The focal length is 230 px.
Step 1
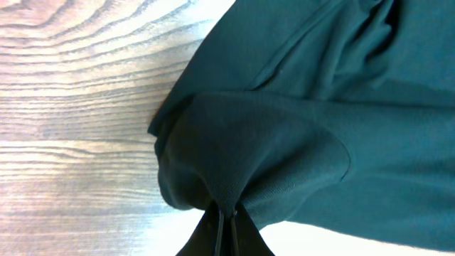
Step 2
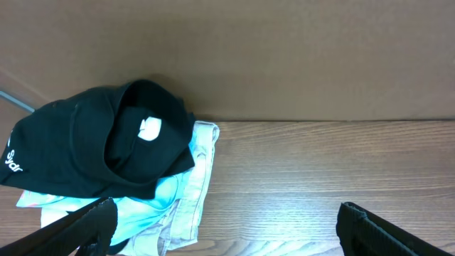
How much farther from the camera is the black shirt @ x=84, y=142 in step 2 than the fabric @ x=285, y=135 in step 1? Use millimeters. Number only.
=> 60
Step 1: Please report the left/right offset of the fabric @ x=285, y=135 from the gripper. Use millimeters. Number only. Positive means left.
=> -52
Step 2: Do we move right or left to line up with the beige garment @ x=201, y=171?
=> left
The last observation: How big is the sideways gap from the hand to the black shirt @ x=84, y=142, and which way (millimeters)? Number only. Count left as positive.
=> 168
